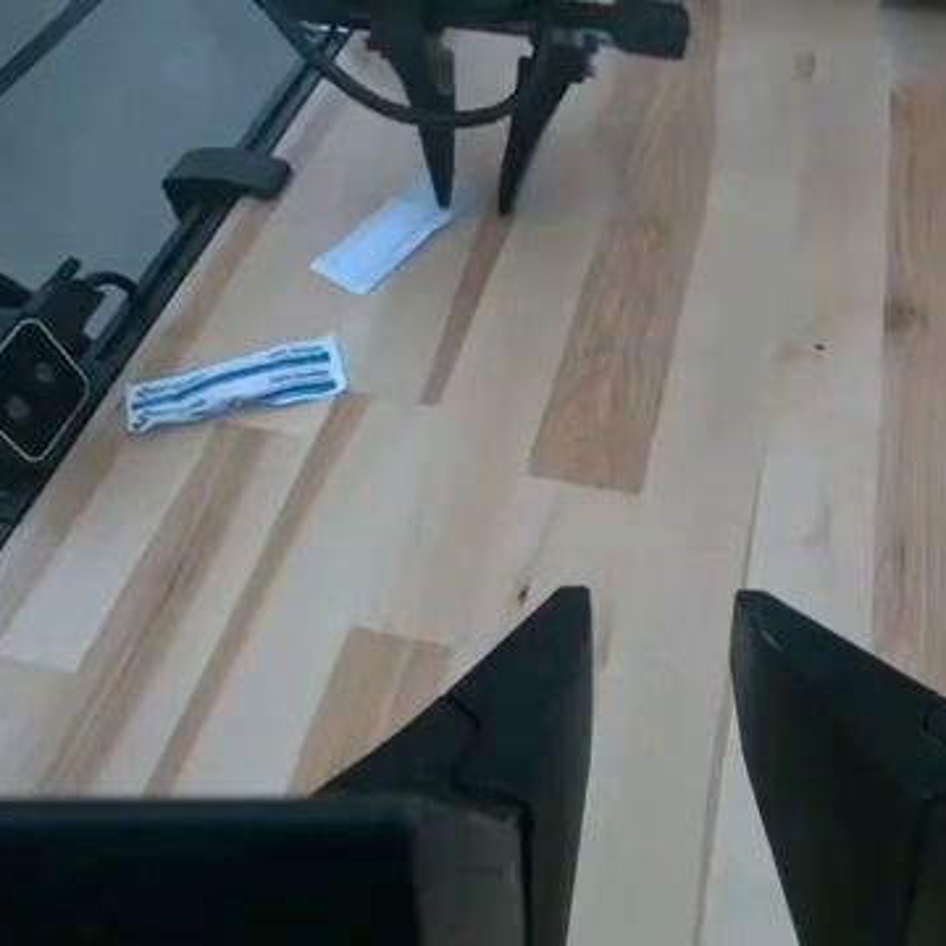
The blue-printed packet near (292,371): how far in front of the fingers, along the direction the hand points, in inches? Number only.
9.6
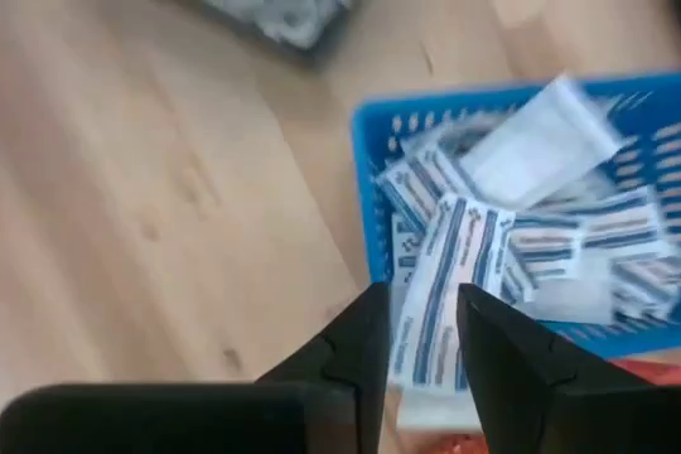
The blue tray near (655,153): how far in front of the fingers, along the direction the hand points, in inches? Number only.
3.7
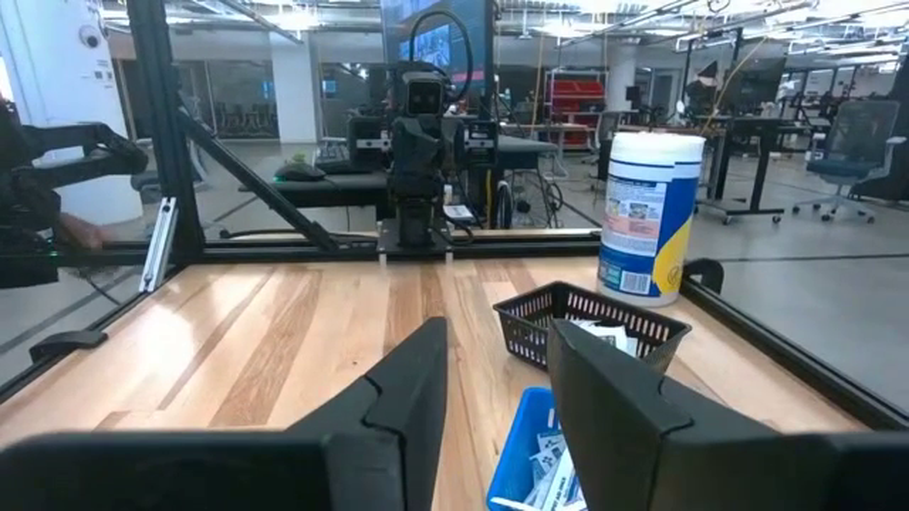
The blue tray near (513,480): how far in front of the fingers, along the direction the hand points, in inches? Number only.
4.0
